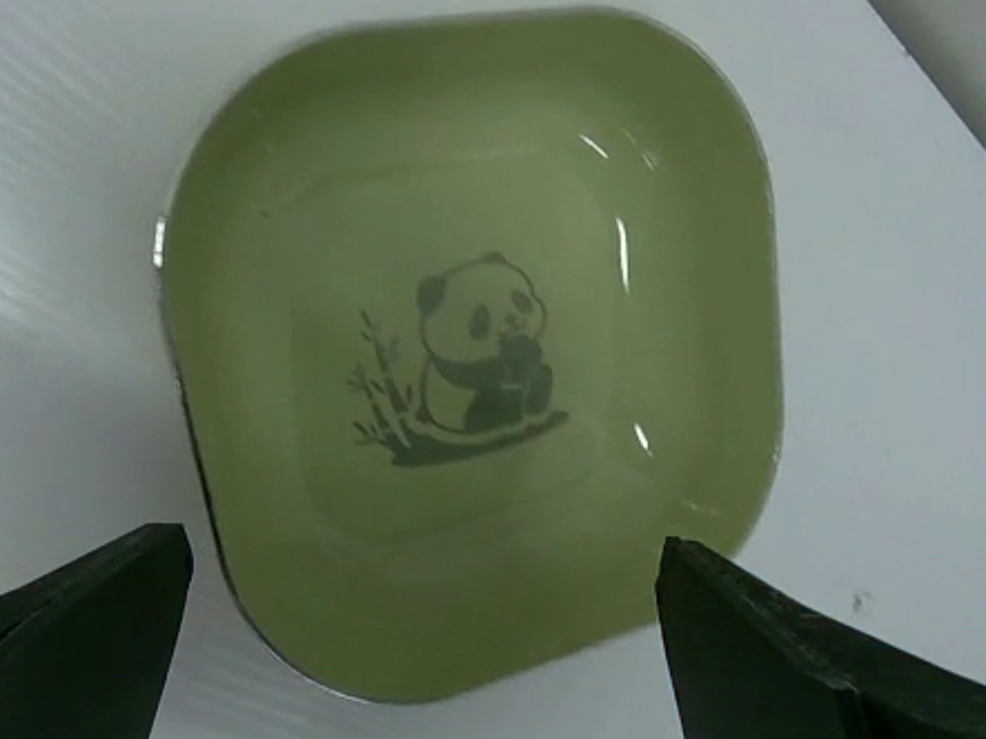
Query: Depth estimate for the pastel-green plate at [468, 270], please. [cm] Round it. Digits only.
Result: 21
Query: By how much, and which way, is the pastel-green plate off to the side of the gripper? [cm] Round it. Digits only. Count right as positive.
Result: 1
